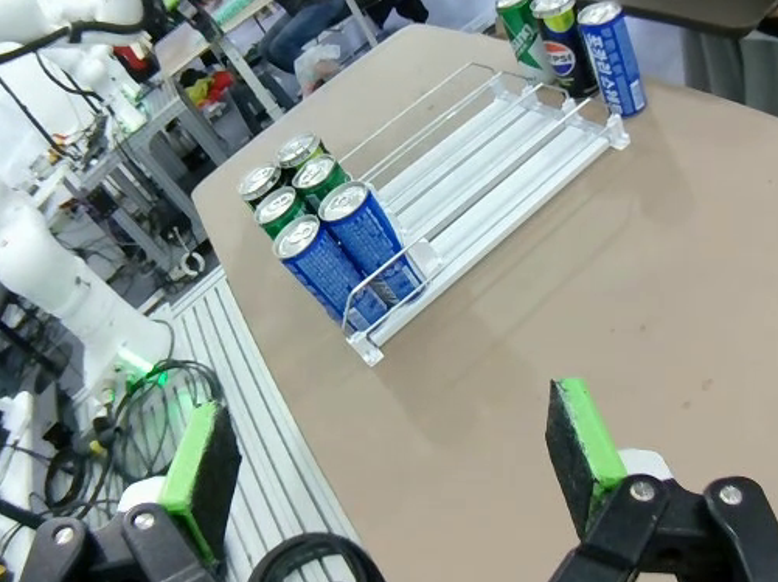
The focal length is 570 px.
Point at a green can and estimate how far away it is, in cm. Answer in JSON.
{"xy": [320, 173], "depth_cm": 56.6}
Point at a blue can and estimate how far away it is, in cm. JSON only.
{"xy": [351, 211], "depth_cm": 49.2}
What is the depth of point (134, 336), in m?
0.929
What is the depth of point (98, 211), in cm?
242.9
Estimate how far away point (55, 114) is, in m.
2.506
